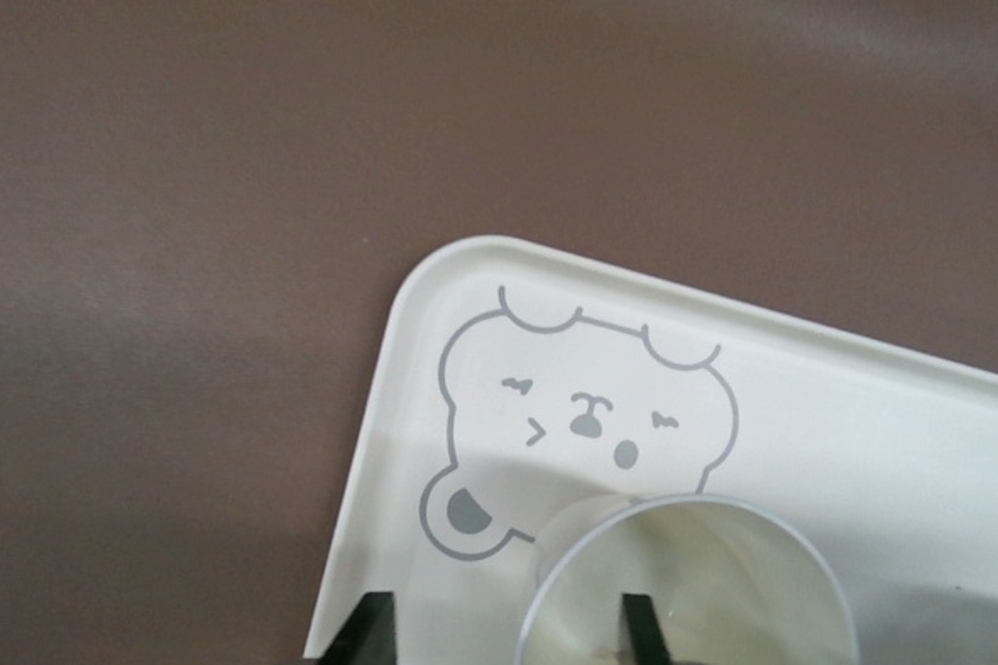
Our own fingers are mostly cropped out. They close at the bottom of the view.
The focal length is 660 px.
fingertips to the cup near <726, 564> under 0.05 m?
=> Nope.
